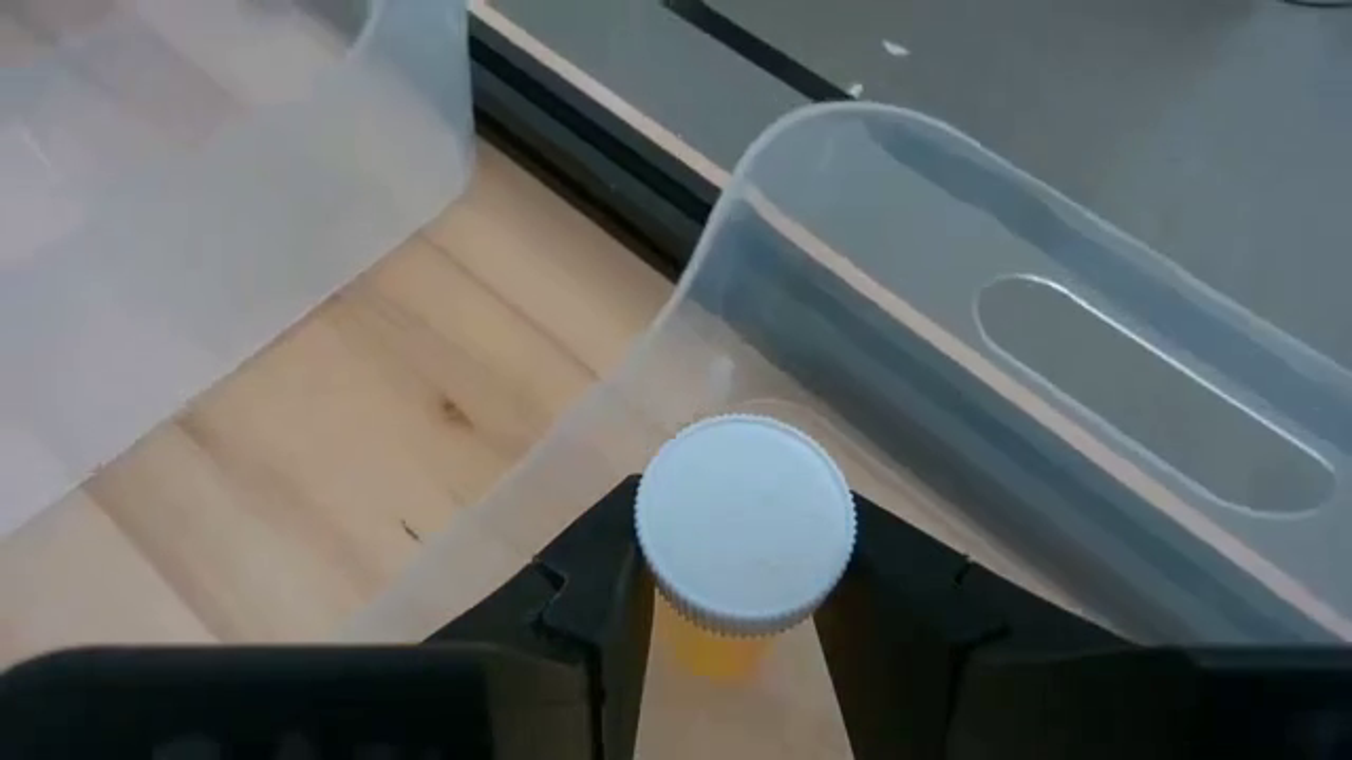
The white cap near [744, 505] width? It measures about 2.5 cm.
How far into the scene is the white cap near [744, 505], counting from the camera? 7.7 cm, roughly.
